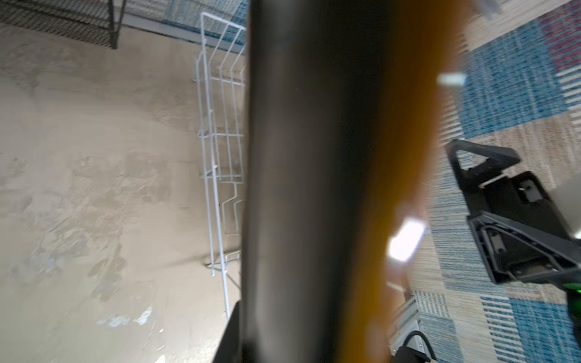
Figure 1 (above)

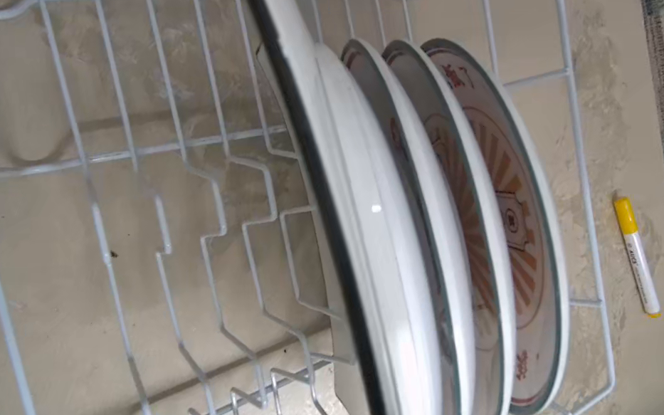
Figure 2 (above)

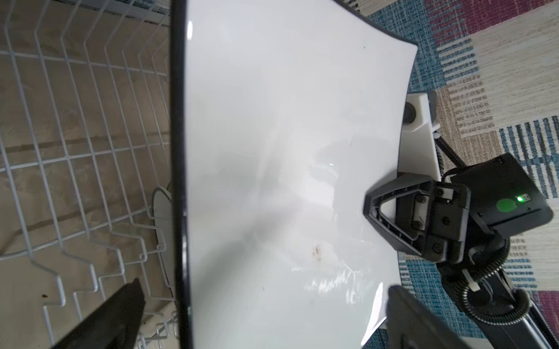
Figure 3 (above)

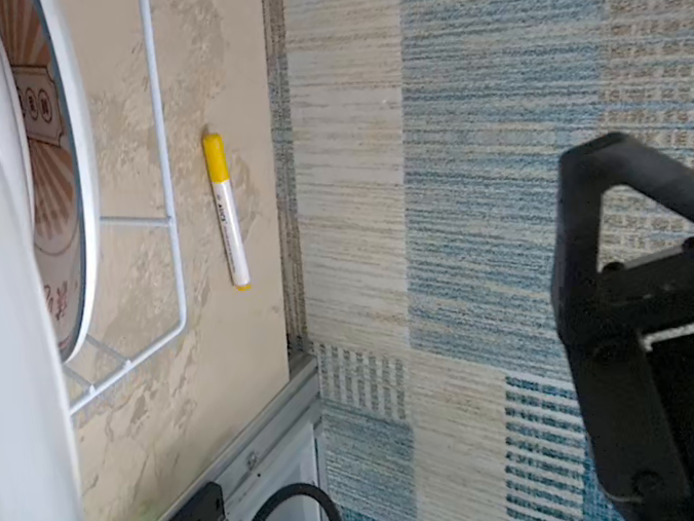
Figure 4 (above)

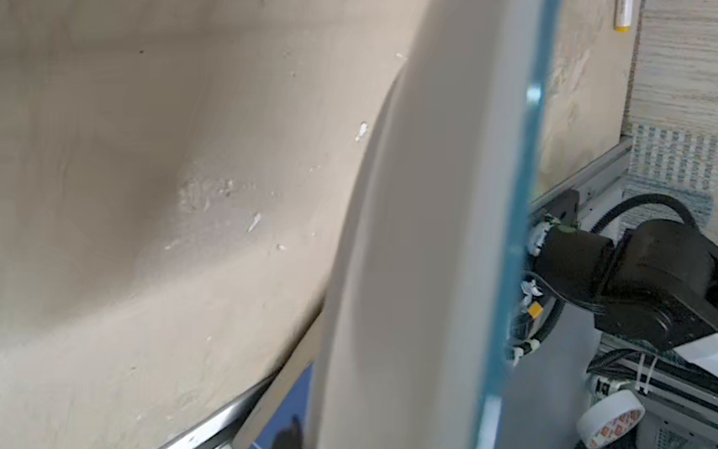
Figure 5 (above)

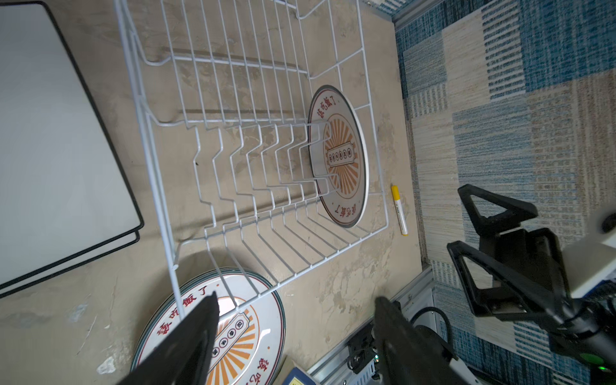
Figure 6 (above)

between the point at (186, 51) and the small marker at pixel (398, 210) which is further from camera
the small marker at pixel (398, 210)

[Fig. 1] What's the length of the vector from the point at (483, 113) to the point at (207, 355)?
83.9 cm

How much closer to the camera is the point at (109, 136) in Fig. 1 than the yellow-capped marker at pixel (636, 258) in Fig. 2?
14.9 cm

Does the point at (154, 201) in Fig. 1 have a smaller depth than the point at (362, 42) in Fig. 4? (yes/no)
yes

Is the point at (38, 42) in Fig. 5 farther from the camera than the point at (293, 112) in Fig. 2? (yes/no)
yes

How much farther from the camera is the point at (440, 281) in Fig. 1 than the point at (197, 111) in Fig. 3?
75.6 cm

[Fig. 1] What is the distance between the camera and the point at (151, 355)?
36.0 cm

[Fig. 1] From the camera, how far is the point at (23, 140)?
29.9 cm

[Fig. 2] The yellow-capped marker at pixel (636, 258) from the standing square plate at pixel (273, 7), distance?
55.8 cm

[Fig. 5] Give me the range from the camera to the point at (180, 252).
22.9 cm

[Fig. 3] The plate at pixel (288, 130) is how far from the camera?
10.8 cm

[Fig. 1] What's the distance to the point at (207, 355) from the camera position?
41.3 cm

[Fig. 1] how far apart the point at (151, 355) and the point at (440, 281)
81.3 cm

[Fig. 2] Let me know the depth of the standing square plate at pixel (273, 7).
8.8 cm

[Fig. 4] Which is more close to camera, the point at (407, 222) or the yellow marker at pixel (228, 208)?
the yellow marker at pixel (228, 208)

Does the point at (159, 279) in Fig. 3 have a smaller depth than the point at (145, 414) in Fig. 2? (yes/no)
no

